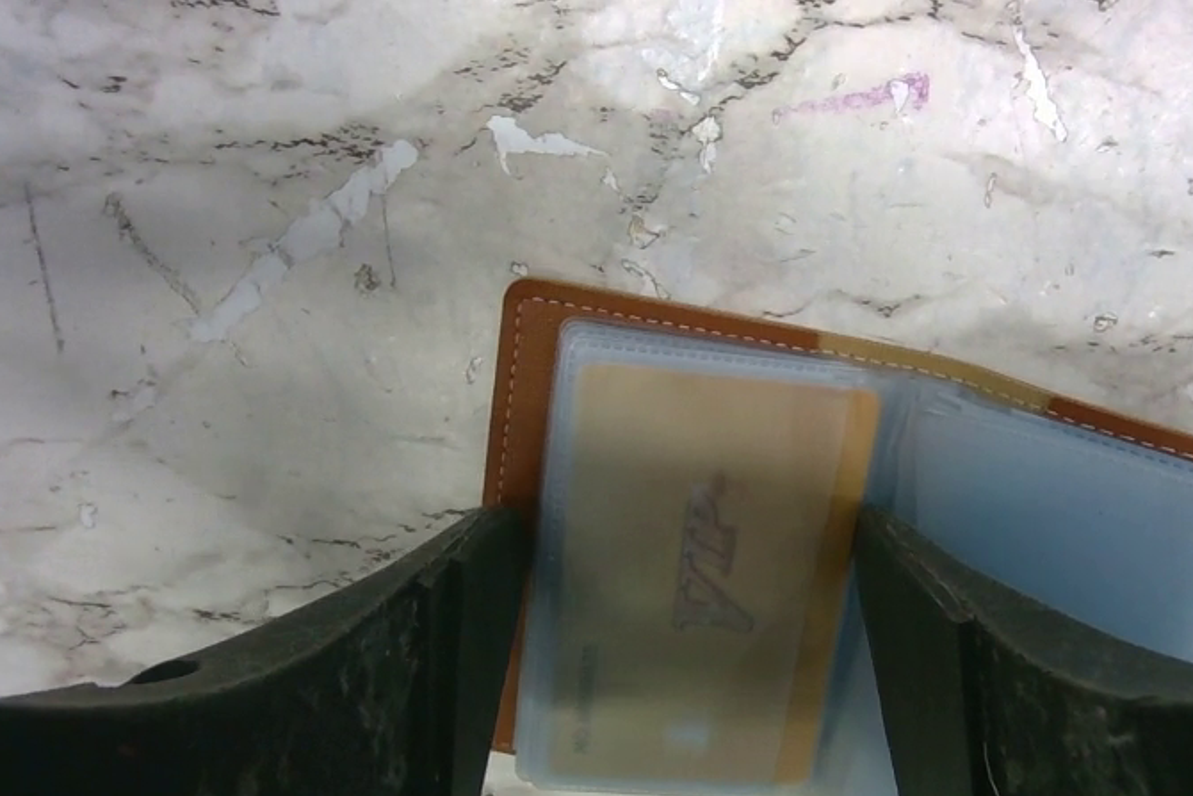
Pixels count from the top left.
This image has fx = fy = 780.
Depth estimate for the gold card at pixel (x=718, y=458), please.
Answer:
roughly 14.4 cm
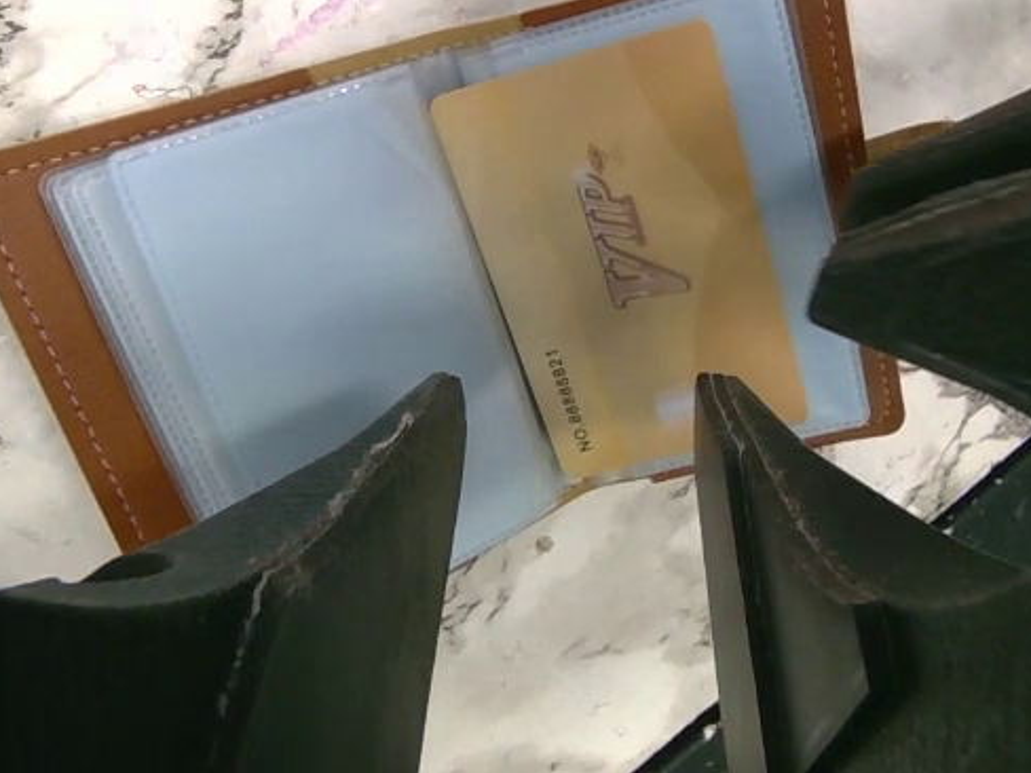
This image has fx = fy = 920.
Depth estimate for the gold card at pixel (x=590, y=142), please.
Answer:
roughly 16.9 cm
